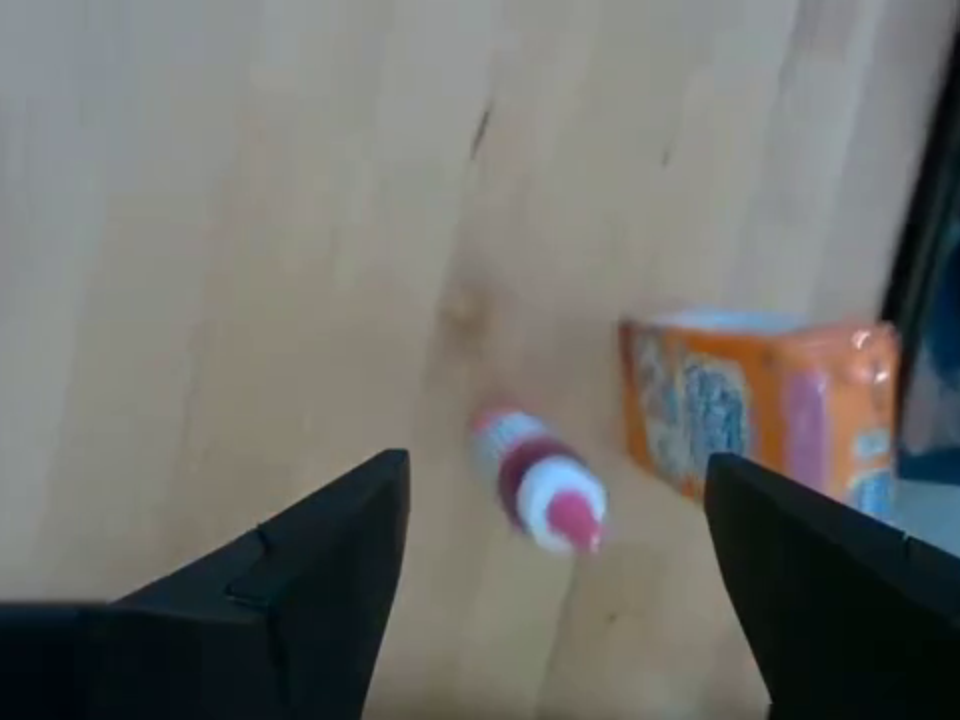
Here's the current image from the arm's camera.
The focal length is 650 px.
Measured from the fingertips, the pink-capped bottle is 4.3 inches away.
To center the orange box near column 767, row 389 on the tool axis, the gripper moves 3.1 inches right and 0.9 inches down.
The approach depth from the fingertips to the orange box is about 3.9 inches.
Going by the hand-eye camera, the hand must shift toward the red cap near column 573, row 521 down.
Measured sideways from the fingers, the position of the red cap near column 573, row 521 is 0.5 inches right.
